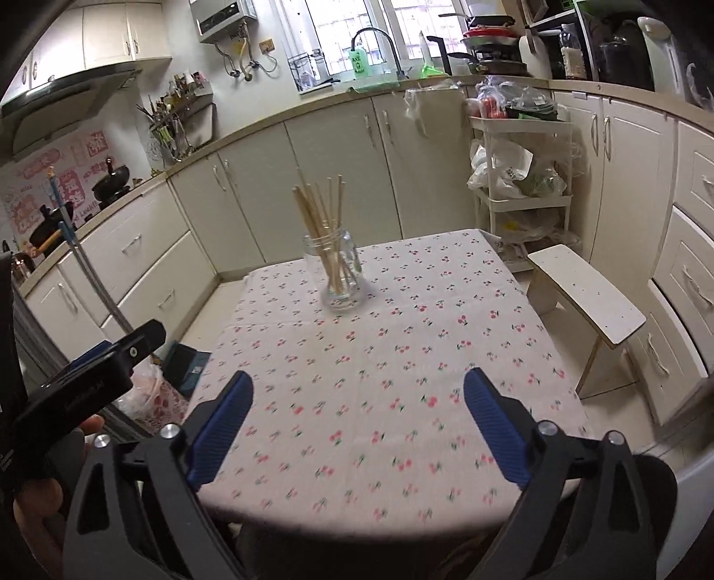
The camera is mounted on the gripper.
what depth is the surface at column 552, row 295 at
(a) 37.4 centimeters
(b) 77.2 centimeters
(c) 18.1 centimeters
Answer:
(b)
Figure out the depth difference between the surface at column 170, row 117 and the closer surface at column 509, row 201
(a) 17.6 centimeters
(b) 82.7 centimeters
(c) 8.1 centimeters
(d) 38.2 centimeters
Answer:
(d)
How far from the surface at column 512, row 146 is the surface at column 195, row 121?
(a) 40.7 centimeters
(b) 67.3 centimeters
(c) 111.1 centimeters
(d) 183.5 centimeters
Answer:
(d)
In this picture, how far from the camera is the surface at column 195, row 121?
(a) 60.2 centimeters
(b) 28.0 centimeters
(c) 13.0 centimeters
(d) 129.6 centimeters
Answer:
(d)
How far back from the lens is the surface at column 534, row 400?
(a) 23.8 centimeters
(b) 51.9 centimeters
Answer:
(a)
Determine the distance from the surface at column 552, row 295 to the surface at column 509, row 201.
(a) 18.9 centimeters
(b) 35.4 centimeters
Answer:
(b)
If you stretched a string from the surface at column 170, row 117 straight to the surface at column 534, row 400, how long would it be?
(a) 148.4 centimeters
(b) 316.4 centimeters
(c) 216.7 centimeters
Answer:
(c)
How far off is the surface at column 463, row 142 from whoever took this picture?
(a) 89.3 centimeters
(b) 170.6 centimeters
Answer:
(a)
